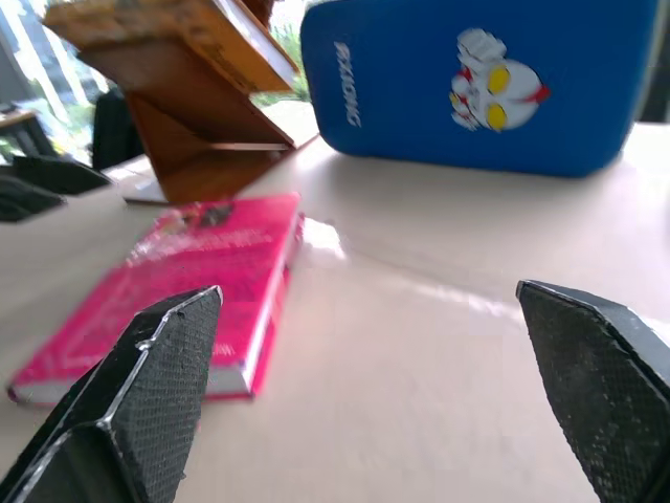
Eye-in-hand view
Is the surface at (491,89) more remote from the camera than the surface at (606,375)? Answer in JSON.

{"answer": true}

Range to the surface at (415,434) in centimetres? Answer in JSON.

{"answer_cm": 19.9}

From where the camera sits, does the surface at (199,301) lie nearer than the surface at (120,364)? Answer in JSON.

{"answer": false}

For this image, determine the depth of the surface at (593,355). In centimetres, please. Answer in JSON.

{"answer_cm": 7.2}

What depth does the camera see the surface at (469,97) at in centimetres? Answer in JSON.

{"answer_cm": 39.5}

